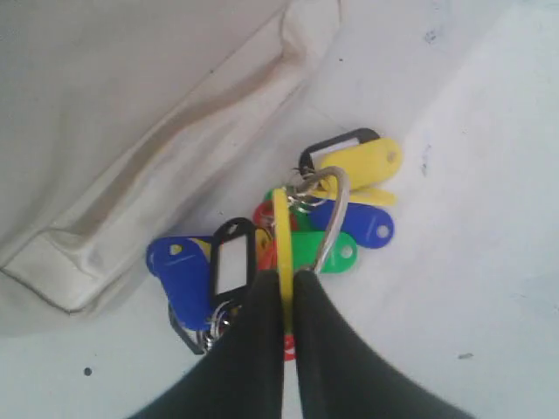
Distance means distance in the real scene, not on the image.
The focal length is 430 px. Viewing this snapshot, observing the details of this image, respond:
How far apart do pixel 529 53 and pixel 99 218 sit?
0.237 metres

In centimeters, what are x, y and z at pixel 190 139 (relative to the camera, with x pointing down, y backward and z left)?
(-2.5, -20.7, 4.2)

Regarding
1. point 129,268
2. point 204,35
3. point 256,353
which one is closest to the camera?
point 256,353

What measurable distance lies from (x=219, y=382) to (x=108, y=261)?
0.531 feet

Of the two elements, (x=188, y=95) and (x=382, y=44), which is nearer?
(x=188, y=95)

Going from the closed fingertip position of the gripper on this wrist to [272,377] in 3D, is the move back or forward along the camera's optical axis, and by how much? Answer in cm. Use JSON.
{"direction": "back", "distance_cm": 4.6}

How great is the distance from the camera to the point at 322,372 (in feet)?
0.233

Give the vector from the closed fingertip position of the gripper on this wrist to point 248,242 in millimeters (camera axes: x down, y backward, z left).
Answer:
(-10, -80, 16)

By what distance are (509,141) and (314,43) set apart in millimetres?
117

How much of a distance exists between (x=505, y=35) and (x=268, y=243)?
16.8 centimetres

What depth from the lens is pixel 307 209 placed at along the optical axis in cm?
22.2

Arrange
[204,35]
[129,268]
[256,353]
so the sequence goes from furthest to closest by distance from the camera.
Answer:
[129,268] → [204,35] → [256,353]

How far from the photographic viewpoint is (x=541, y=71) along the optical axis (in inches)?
9.07

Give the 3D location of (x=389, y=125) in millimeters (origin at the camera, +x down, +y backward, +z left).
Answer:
(-36, -232, -60)

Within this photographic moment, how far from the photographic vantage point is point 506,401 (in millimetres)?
227

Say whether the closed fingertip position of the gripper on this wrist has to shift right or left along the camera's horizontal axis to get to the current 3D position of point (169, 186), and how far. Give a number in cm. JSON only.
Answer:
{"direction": "left", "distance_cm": 5.5}

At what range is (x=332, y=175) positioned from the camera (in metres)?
0.218

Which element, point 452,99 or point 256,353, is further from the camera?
point 452,99

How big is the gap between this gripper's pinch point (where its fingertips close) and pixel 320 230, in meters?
0.102

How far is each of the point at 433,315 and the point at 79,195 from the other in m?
0.190

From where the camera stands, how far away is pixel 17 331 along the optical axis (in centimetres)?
23.2

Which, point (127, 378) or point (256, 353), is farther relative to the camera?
point (127, 378)

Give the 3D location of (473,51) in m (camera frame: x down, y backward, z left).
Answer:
(-0.075, -0.232, -0.104)

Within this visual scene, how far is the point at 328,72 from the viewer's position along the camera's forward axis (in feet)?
0.772

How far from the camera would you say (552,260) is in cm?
22.8

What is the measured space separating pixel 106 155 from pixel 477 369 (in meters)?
0.218

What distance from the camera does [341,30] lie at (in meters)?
0.235
